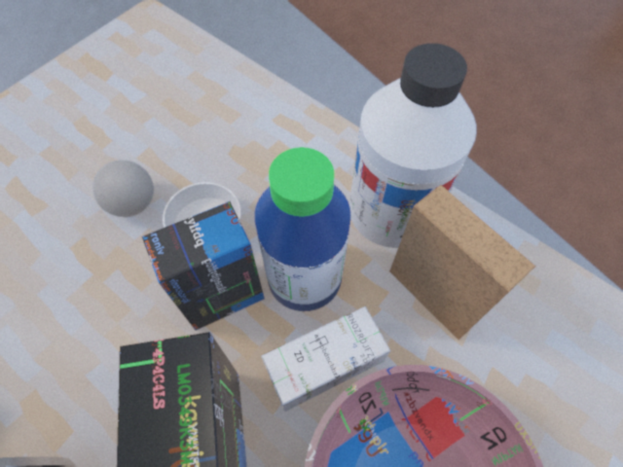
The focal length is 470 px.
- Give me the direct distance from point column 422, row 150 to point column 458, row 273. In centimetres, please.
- 6.8 centimeters.
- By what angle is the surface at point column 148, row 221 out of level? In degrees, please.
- 0°.
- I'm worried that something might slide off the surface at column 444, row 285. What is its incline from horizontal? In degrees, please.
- 90°.
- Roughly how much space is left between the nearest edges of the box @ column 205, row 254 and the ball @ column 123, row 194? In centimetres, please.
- 6.3 centimeters.
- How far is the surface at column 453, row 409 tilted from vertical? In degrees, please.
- 43°.
